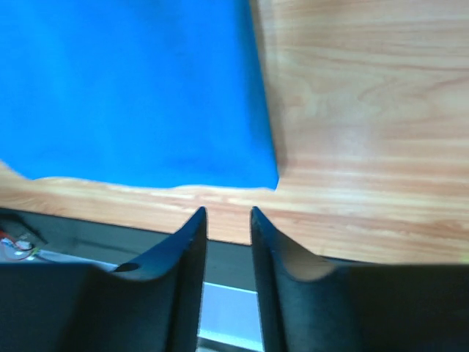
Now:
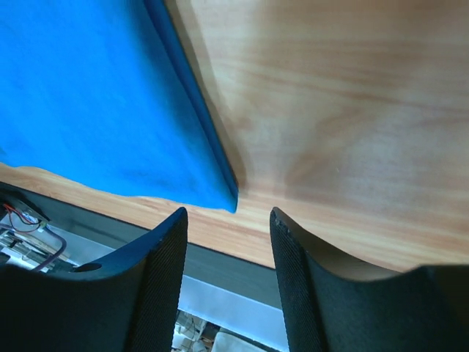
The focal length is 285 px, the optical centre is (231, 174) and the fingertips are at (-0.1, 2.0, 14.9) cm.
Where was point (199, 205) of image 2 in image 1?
[240, 188]
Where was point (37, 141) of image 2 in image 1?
[74, 144]
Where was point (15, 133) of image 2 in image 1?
[49, 139]
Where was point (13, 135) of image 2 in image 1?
[46, 142]
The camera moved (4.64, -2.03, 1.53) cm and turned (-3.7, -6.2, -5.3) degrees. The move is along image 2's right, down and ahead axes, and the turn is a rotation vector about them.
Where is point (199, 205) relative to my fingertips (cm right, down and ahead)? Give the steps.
In image 1: (240, 188)
Lens distortion: small
Without the rotation = (240, 188) rotated by (3.7, 6.2, 5.3) degrees = (271, 172)
Parallax in x = 271 - 199 = 72 px
Pixels from centre = 271 - 231 = 40 px
Depth = (focal length · move right - pixels from centre · move ahead) / parallax = (285 · 4.64 - 40 · 1.53) / 72 = (1322.4 - 61.2) / 72 = 1261.2 / 72 = 17.5 cm
Right of the camera = (x - centre x) · depth / focal length = (199 - 231) · 17.5 / 285 = -2.0 cm
Down from the camera = (y - centre y) · depth / focal length = (205 - 174) · 17.5 / 285 = 1.9 cm
Offset = (right, down, depth) - fingertips = (-2.0, 1.9, 17.5) - (-0.1, 2.0, 14.9) = (-1.9, -0.1, 2.6) cm
Would the fingertips close on that exact spot? no
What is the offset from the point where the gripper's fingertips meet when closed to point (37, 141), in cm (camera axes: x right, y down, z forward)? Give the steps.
In image 1: (74, 144)
Lens distortion: small
Without the rotation = (74, 144) rotated by (3.7, 6.2, 5.3) degrees = (115, 115)
Parallax in x = 115 - 37 = 78 px
Pixels from centre = 115 - 231 = -116 px
Depth = (focal length · move right - pixels from centre · move ahead) / parallax = (285 · 4.64 - (-116) · 1.53) / 78 = (1322.4 - (-177.48)) / 78 = 1499.88 / 78 = 19.2 cm
Right of the camera ≈ -13.3 cm
Down from the camera ≈ -2.3 cm
Offset = (right, down, depth) - fingertips = (-13.3, -2.3, 19.2) - (-0.1, 2.0, 14.9) = (-13.2, -4.3, 4.3) cm
Would the fingertips close on that exact spot? no
